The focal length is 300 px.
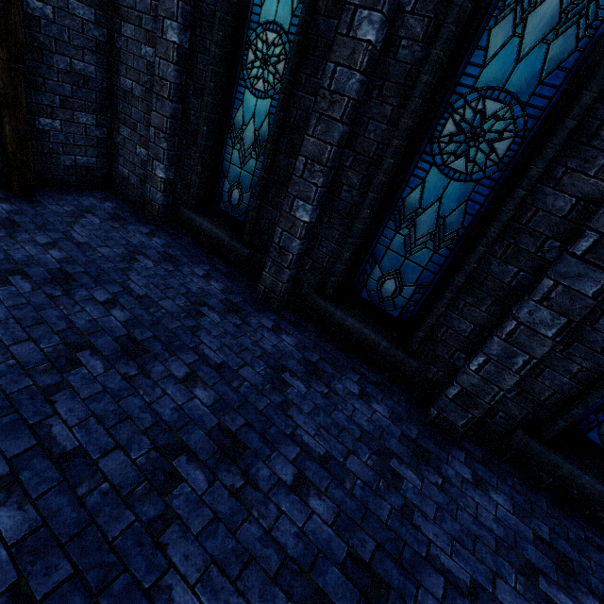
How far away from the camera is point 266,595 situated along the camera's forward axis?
200 cm

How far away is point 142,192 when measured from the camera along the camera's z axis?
19.1 feet

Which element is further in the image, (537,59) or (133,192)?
(133,192)

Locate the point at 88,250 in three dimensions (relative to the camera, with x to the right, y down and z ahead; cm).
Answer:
(-310, -75, 439)

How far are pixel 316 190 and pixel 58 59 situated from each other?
477 cm

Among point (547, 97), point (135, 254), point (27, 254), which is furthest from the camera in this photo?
point (135, 254)

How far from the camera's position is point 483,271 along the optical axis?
3.29 m

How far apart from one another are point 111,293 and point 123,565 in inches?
115

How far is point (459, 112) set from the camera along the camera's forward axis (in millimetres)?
3211

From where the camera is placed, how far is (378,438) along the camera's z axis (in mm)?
3377

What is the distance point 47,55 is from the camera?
4.62 meters

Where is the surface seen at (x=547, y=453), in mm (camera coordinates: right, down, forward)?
(2684, 1654, 3297)

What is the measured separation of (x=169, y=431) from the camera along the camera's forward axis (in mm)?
2660

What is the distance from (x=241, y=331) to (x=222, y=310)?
47cm

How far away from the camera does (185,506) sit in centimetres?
225

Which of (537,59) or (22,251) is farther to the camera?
(22,251)

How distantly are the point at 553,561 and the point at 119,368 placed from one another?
4.59 m

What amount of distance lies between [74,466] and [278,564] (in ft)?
5.42

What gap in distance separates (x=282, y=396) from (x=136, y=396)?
1461mm

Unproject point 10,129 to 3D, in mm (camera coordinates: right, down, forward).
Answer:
(-4282, -2533, 4441)

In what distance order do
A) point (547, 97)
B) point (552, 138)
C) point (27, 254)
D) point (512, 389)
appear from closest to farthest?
point (552, 138) < point (547, 97) < point (512, 389) < point (27, 254)

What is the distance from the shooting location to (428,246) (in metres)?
3.74

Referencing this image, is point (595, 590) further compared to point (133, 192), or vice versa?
point (133, 192)
